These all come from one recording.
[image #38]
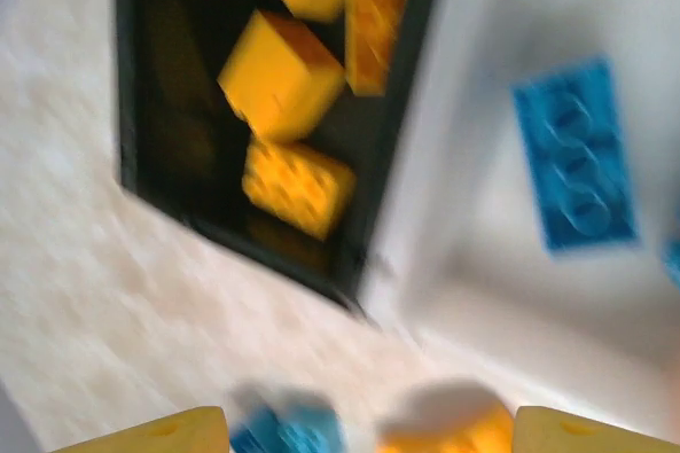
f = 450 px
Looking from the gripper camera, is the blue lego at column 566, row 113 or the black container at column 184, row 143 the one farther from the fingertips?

The black container.

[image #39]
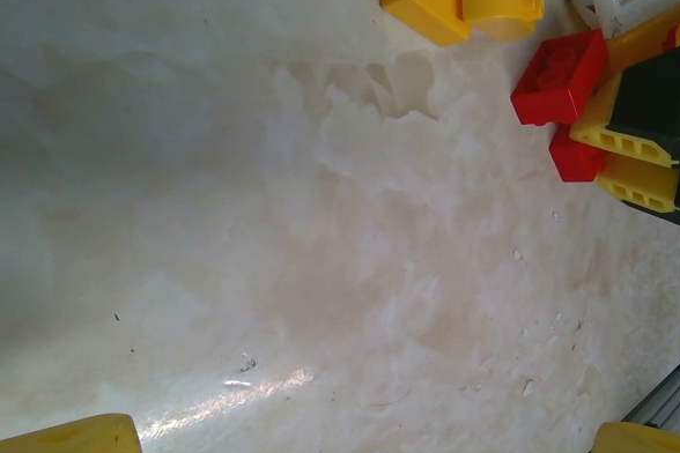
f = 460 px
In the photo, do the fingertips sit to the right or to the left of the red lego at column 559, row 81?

Left.

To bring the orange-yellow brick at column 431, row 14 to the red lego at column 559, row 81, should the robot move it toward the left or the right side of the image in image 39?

Right.

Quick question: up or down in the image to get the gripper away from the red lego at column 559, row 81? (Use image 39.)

Down.

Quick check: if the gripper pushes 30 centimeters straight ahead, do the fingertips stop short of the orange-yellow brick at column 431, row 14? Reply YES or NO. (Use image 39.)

NO.

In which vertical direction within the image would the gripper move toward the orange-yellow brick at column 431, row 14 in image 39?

Up.

